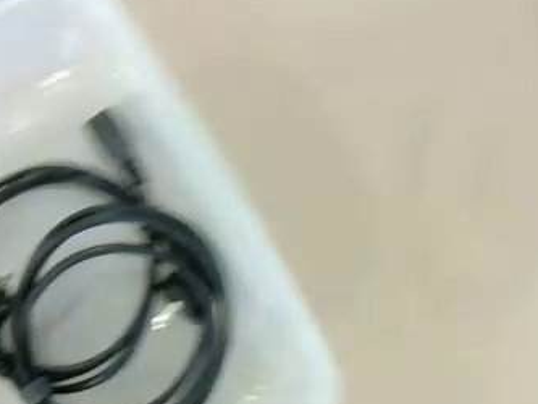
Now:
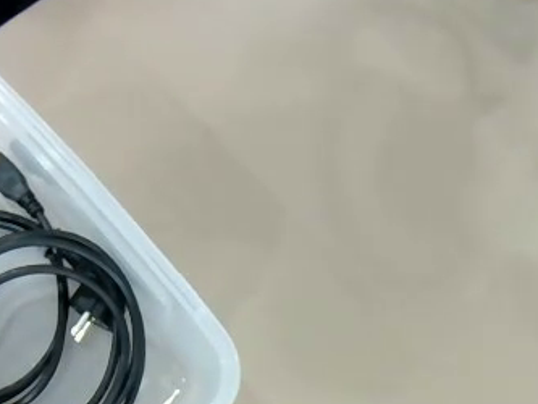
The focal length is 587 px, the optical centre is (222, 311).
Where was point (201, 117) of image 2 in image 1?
[320, 110]
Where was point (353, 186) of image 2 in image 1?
[461, 213]
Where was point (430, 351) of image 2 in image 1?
[504, 396]
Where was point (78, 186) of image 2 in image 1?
[202, 172]
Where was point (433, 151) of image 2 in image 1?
out of view
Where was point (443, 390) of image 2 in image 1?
out of view
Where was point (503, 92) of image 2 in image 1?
out of view
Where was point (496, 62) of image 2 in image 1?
out of view
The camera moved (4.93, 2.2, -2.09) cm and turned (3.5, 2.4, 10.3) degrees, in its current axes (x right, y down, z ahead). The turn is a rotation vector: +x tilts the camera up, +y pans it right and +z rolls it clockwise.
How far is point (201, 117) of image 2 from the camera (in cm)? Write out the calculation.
In image 1: (320, 110)
Lens distortion: too large to triangulate
Depth ~ 47.2 cm
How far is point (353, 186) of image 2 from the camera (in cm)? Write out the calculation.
In image 1: (461, 213)
Lens distortion: too large to triangulate
Depth ~ 47.6 cm
